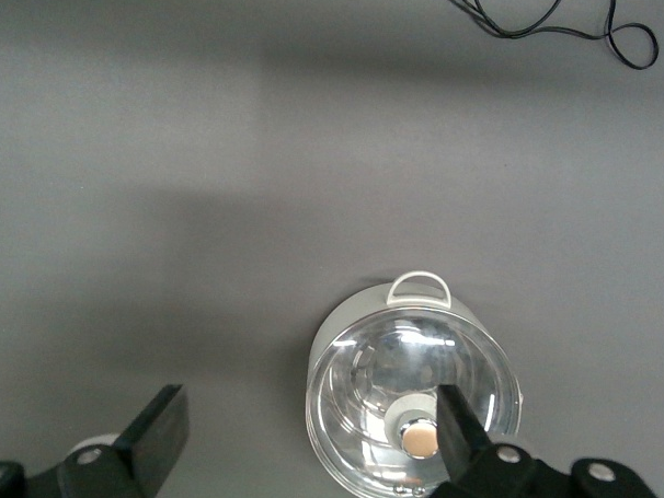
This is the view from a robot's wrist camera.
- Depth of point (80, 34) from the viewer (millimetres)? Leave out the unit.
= 552
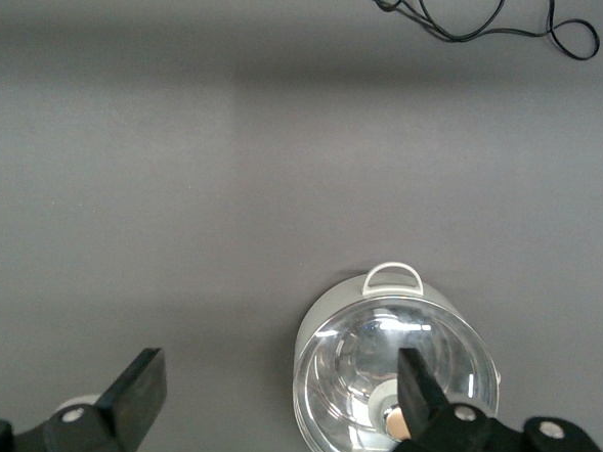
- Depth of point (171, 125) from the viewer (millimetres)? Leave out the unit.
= 580
